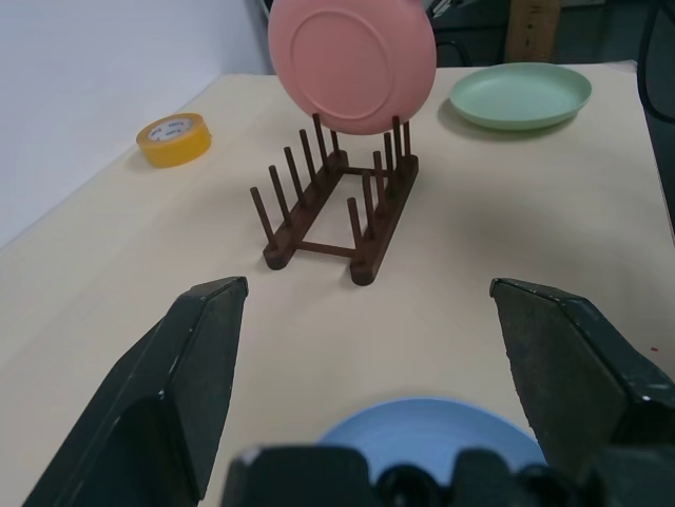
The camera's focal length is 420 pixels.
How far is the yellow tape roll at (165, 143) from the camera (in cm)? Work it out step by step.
Real size ~ 10.1 cm
Edges: (143, 154), (206, 126)
Size in pixels = sqrt((206 - 143)**2 + (154 - 126)**2) = 69 px
Depth = focal length * real size / size in pixels = 420 * 10.1 / 69 = 61.5 cm
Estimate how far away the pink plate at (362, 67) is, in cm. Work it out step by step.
Real size ~ 15.7 cm
Edges: (274, 67), (435, 67)
Size in pixels = 435 - 274 = 161 px
Depth = focal length * real size / size in pixels = 420 * 15.7 / 161 = 41.0 cm
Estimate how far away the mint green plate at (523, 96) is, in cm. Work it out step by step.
Real size ~ 18.3 cm
Edges: (449, 96), (590, 96)
Size in pixels = 590 - 449 = 141 px
Depth = focal length * real size / size in pixels = 420 * 18.3 / 141 = 54.5 cm
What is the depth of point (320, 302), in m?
0.390
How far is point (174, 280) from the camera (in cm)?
44.0
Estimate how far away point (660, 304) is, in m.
0.328
